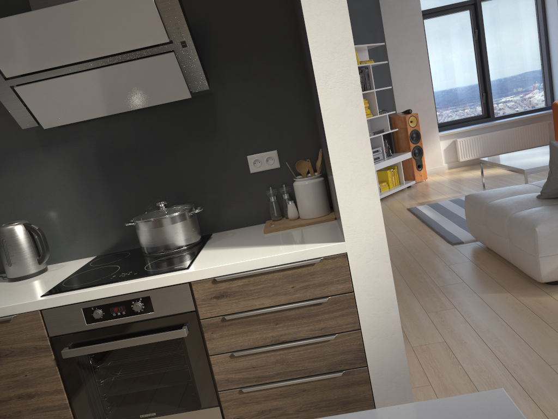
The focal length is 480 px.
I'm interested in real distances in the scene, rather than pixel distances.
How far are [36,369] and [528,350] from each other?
7.30 feet

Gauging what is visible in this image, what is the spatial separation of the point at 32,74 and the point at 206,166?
2.73 ft

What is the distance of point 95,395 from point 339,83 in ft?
5.01

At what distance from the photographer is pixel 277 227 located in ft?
7.15

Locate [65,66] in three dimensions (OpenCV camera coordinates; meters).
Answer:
(-0.90, -0.60, 2.03)

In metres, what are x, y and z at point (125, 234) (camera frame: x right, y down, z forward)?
(-0.77, 0.12, 2.42)

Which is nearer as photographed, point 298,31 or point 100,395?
point 100,395

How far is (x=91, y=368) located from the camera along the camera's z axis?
191 cm

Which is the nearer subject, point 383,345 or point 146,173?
point 383,345

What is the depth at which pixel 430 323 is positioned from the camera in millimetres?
2837

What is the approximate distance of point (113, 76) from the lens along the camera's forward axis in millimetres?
2084

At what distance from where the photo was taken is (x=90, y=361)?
1.90 m

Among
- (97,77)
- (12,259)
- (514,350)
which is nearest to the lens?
(97,77)

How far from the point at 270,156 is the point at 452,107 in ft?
21.1

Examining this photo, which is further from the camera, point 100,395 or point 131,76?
point 131,76

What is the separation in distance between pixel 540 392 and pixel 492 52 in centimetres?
693

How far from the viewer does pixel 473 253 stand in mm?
3808

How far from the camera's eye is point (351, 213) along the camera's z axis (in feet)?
5.75

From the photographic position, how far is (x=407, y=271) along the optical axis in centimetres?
373

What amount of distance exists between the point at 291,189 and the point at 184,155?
541 mm

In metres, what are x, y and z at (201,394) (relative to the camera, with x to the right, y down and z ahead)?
(-0.31, 0.73, 1.91)

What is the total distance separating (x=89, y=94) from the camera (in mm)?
2141

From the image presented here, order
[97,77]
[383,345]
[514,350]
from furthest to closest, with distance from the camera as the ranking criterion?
1. [514,350]
2. [97,77]
3. [383,345]
